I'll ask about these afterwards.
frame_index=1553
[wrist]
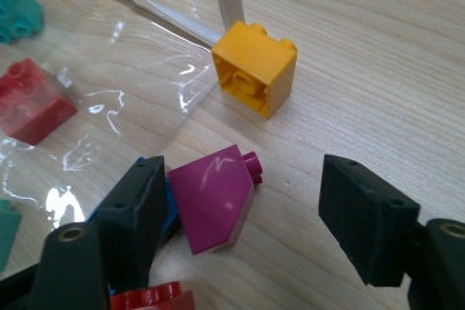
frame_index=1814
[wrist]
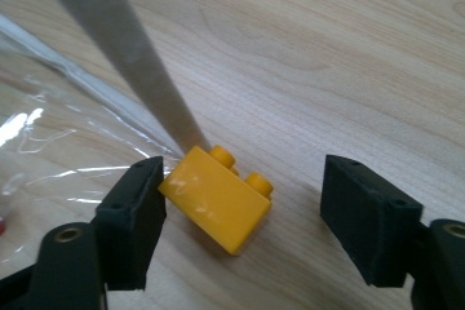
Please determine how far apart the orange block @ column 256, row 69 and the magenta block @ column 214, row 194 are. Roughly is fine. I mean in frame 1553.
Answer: 2 inches
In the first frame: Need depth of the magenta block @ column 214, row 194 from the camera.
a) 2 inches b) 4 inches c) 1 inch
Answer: b
